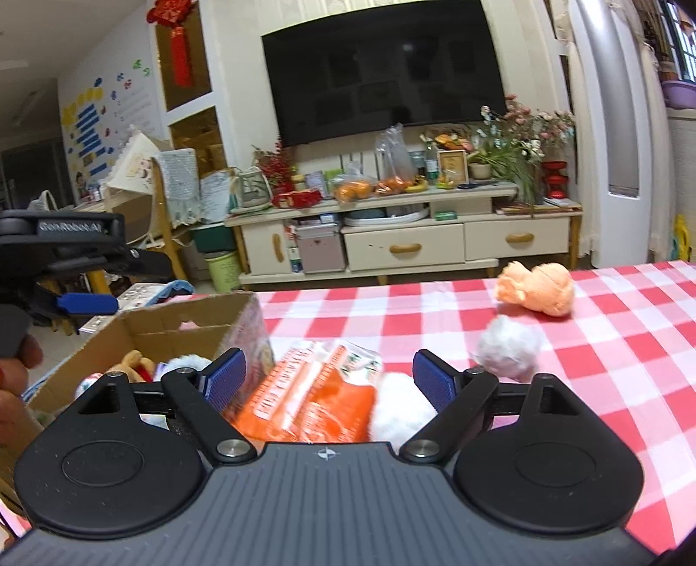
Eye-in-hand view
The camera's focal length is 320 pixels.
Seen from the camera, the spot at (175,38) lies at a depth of 1.383 m.
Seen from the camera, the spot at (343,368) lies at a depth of 0.261 m.
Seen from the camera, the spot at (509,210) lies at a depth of 1.169 m.
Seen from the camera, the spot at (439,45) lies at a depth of 1.134 m.
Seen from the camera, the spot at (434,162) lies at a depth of 1.323 m.
